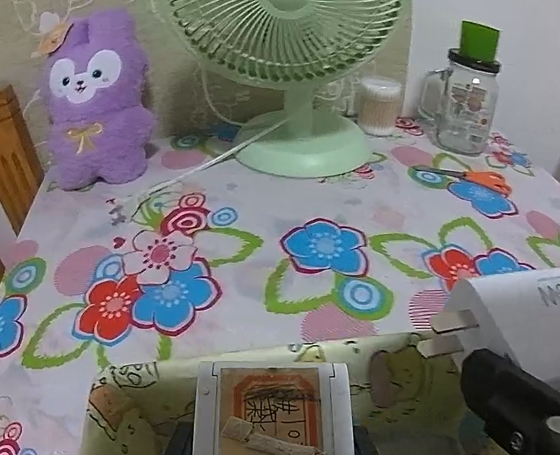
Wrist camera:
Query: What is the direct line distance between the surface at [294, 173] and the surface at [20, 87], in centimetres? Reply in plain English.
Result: Looks like 39.2 centimeters.
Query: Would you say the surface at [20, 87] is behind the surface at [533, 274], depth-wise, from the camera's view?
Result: yep
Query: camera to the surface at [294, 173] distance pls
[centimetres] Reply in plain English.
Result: Estimated at 45.3 centimeters.
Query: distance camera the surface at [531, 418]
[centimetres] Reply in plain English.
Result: I'd say 7.1 centimeters.
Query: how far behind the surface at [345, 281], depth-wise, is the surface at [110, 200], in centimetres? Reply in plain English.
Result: About 11.4 centimeters further away.
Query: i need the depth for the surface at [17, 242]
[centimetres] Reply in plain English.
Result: Somewhere near 38.7 centimeters.
